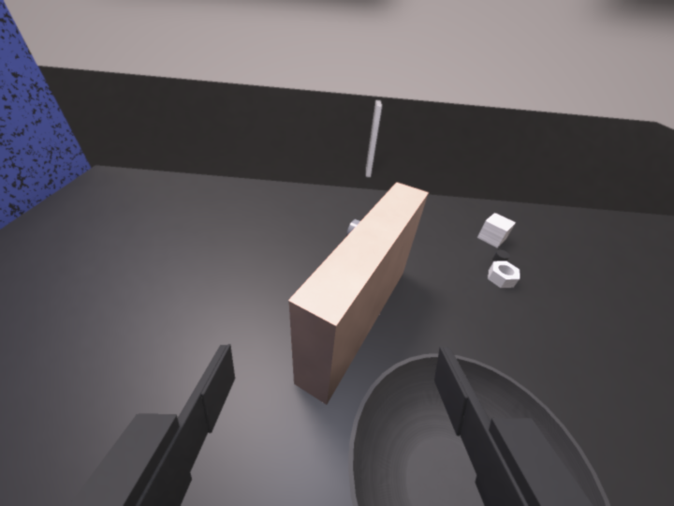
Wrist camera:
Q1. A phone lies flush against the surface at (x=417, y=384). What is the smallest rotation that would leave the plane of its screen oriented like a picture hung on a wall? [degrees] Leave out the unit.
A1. 35

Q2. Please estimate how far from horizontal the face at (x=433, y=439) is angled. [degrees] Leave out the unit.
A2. 3

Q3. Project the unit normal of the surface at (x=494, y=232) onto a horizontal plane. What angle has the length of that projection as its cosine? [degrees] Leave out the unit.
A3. 0

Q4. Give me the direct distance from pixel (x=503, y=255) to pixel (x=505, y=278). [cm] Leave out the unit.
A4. 5.2

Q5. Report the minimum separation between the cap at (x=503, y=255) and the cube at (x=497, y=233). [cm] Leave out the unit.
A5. 2.4

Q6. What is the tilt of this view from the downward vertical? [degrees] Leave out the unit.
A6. 48

